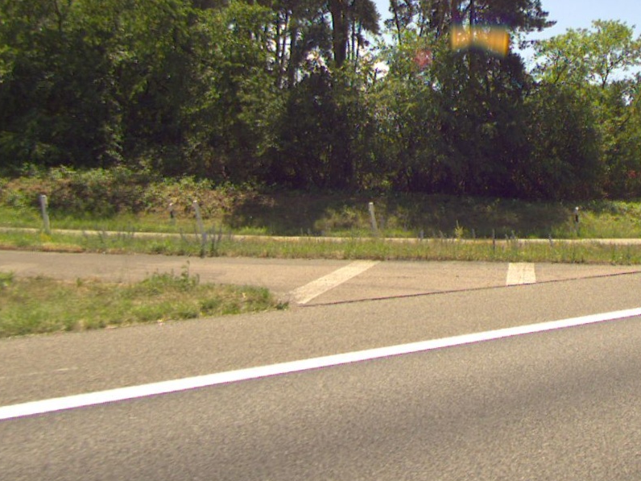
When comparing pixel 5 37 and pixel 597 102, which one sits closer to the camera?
pixel 597 102

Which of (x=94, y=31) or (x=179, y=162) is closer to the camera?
(x=179, y=162)

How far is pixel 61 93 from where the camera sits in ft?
131

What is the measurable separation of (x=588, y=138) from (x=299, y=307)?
29613 mm

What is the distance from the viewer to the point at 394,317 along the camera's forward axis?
355 inches

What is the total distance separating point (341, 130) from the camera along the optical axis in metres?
34.0

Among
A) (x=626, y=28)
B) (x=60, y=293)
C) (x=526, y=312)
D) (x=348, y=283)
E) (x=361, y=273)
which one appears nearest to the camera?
(x=526, y=312)

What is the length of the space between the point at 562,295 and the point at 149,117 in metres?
33.3

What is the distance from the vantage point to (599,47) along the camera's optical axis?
36.3 meters

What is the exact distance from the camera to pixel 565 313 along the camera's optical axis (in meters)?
9.19

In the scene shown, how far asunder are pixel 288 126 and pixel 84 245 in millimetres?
16623

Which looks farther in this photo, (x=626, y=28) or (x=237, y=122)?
(x=626, y=28)

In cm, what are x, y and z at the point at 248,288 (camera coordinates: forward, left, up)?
(1026, 88, -57)

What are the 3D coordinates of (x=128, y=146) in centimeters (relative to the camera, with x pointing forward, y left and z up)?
(3959, 910, 441)

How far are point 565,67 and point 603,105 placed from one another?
319cm

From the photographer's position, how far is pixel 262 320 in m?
8.95

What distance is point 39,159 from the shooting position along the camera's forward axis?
37.8 metres

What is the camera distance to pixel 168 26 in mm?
38231

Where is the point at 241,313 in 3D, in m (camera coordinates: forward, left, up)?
(9.43, 0.89, -0.80)

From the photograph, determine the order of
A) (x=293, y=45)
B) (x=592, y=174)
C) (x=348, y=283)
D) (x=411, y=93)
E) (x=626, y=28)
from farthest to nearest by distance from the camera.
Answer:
1. (x=626, y=28)
2. (x=592, y=174)
3. (x=293, y=45)
4. (x=411, y=93)
5. (x=348, y=283)

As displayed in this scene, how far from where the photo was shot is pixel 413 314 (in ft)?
30.0

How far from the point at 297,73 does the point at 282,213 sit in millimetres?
8282

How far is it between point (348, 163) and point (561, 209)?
10.5 metres
